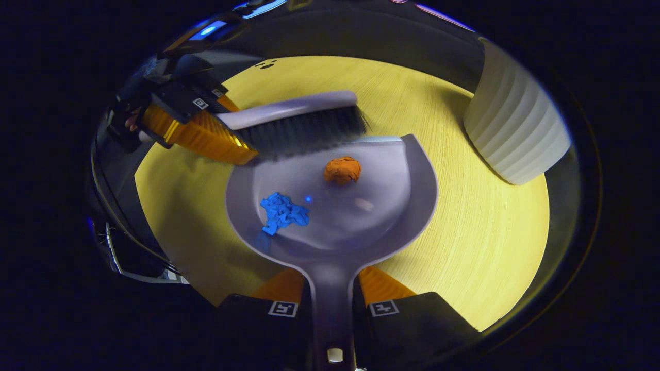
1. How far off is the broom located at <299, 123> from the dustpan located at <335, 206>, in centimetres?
9.5 cm.
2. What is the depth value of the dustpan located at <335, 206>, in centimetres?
15.9 cm.
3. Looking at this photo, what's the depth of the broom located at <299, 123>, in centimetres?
13.9 cm.
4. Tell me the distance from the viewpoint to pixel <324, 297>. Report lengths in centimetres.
8.9 cm.
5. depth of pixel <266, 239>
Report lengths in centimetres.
13.7 cm.
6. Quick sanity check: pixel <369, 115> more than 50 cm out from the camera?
No.
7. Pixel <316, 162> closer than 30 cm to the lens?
Yes.
